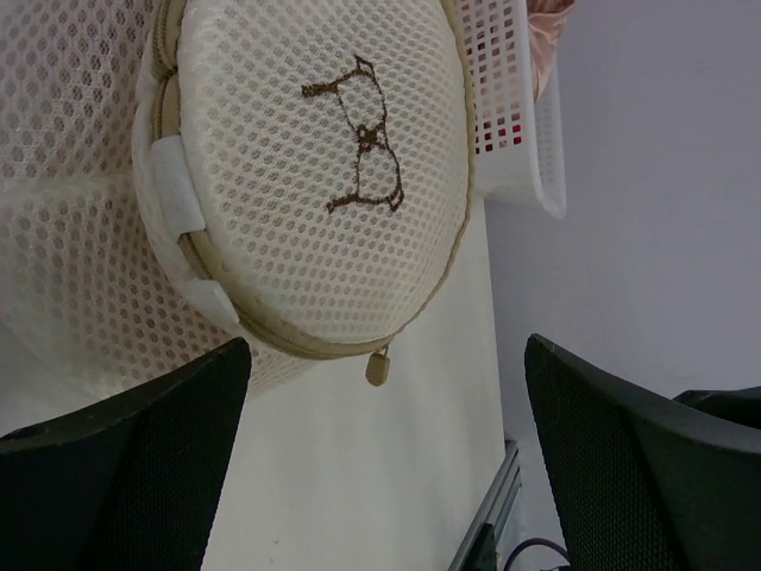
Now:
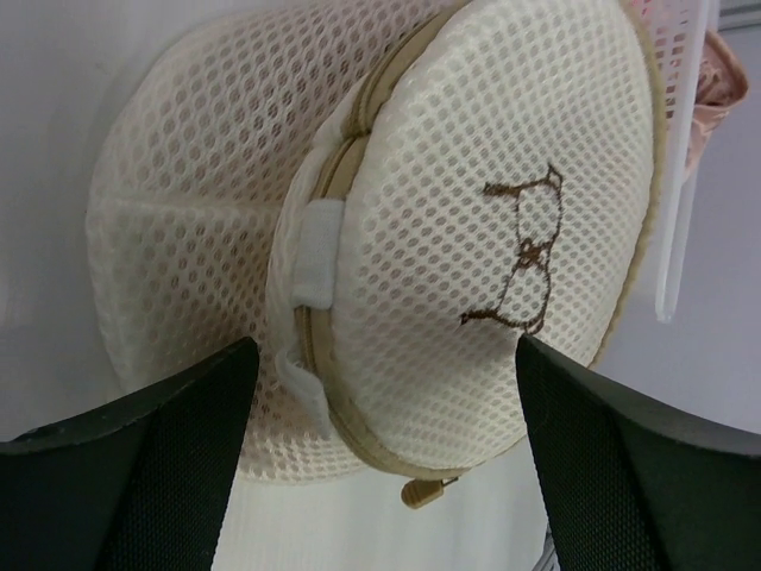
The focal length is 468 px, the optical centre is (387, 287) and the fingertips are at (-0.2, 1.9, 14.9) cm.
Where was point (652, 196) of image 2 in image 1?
[461, 60]
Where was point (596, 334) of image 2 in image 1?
[458, 193]
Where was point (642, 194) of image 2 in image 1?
[450, 60]
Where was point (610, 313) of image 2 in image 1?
[465, 173]
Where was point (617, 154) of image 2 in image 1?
[415, 30]
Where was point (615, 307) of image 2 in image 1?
[468, 167]
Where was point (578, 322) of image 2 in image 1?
[433, 184]
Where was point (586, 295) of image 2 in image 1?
[432, 159]
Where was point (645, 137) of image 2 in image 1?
[434, 9]
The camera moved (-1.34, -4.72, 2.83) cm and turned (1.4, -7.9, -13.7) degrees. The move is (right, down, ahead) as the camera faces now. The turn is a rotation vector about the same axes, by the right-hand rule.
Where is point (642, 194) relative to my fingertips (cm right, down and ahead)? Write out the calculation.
Match in image 1: (450, 60)
Lens distortion: small
Without the rotation = (450, 60) rotated by (-1.4, 7.9, 13.7) degrees = (568, 96)
Disparity in y = 96 − 194 = -98 px
Pixels from centre = 96 − 287 = -191 px
Depth = (focal length × move down − pixels from centre × move ahead) ÷ disparity = (468 × (-4.72) − (-191) × 2.83) ÷ (-98) = (-2208.96 − (-540.53)) ÷ (-98) = -1668.43 ÷ (-98) = 17.0 cm
Right of the camera = (x − centre x) × depth ÷ focal length = (642 − 387) × 17.0 ÷ 468 = 9.3 cm
Down from the camera = (y − centre y) × depth ÷ focal length = (194 − 287) × 17.0 ÷ 468 = -3.4 cm
Offset = (right, down, depth) − fingertips = (9.3, -3.4, 17.0) − (-0.2, 1.9, 14.9) = (9.5, -5.3, 2.1) cm
Between the fingers? no
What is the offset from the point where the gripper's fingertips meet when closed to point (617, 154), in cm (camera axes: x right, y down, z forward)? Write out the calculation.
Match in image 1: (415, 30)
Lens distortion: small
Without the rotation = (415, 30) rotated by (-1.4, 7.9, 13.7) degrees = (539, 60)
Disparity in y = 60 − 154 = -94 px
Pixels from centre = 60 − 287 = -227 px
Depth = (focal length × move down − pixels from centre × move ahead) ÷ disparity = (468 × (-4.72) − (-227) × 2.83) ÷ (-94) = (-2208.96 − (-642.41)) ÷ (-94) = -1566.55 ÷ (-94) = 16.7 cm
Right of the camera = (x − centre x) × depth ÷ focal length = (617 − 387) × 16.7 ÷ 468 = 8.2 cm
Down from the camera = (y − centre y) × depth ÷ focal length = (154 − 287) × 16.7 ÷ 468 = -4.7 cm
Offset = (right, down, depth) − fingertips = (8.2, -4.7, 16.7) − (-0.2, 1.9, 14.9) = (8.4, -6.6, 1.8) cm
Between the fingers? no
